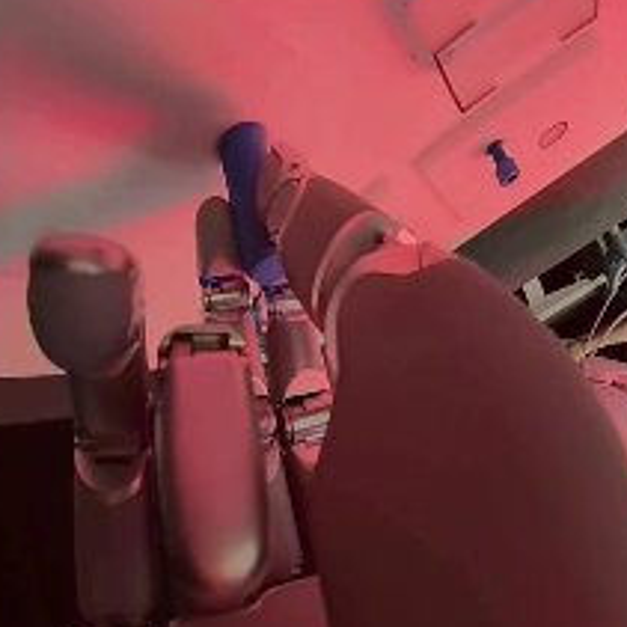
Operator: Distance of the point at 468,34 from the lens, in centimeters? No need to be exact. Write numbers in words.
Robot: Eleven centimetres.
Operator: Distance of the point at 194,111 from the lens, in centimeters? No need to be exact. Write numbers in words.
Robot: Thirteen centimetres.
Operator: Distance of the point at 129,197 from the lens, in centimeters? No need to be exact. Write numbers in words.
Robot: Fifteen centimetres.
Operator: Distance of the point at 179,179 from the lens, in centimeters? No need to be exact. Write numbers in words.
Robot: Sixteen centimetres.
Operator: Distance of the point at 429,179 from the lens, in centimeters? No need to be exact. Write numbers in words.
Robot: Twenty-two centimetres.
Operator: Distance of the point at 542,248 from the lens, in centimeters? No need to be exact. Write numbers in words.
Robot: Fifty centimetres.
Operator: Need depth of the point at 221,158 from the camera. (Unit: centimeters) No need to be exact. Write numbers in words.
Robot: Fifteen centimetres.
